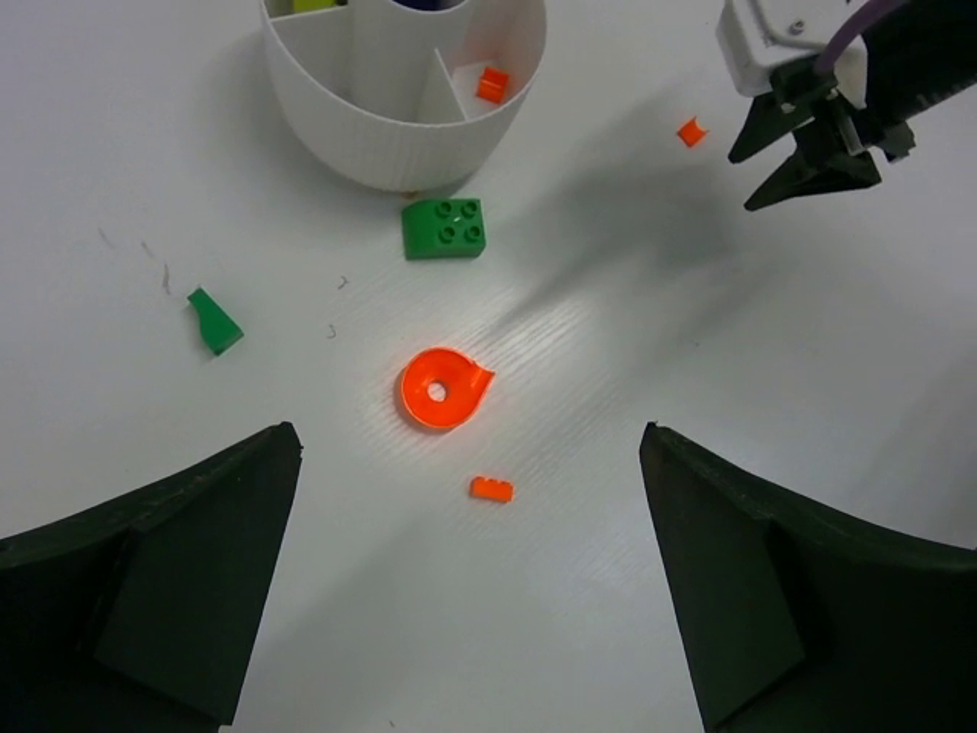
Looking at the picture, is the orange brick at pixel <492, 84> down or up from the green brick at pixel <444, 228>? Just say which.
up

Would a leftward move of the gripper carry it away from the green brick at pixel <444, 228>?
Nope

If the camera-carrying gripper advances 5 in, do the fingertips stop short of the point even with the orange brick at pixel <492, 84>?
Yep

